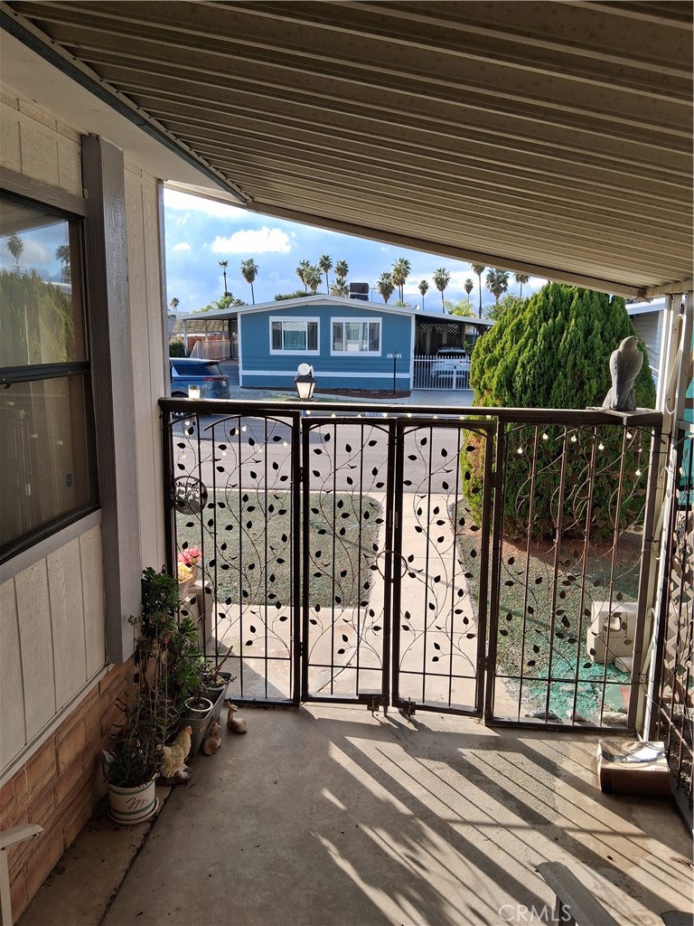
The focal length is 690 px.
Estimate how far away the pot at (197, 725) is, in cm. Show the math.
Edge pixels: (211, 701), (190, 754)
Real size ≈ 24.5 cm
Apparent size = sqrt((211 - 190)^2 + (754 - 701)^2) = 57 px
Depth = focal length * real size / apparent size = 690 * 24.5 / 57 = 296.6 cm
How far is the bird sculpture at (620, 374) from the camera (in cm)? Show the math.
Edge pixels: (629, 336), (618, 412)
Real size ≈ 31.7 cm
Apparent size = sqrt((629 - 618)^2 + (412 - 336)^2) = 77 px
Depth = focal length * real size / apparent size = 690 * 31.7 / 77 = 284.1 cm
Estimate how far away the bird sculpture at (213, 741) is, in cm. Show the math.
Edge pixels: (218, 724), (207, 756)
Real size ≈ 14.8 cm
Apparent size = sqrt((218 - 207)^2 + (756 - 724)^2) = 34 px
Depth = focal length * real size / apparent size = 690 * 14.8 / 34 = 300.4 cm
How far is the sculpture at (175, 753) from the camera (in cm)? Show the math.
Edge pixels: (187, 726), (182, 779)
Real size ≈ 21.0 cm
Apparent size = sqrt((187 - 182)^2 + (779 - 726)^2) = 53 px
Depth = focal length * real size / apparent size = 690 * 21.0 / 53 = 273.4 cm
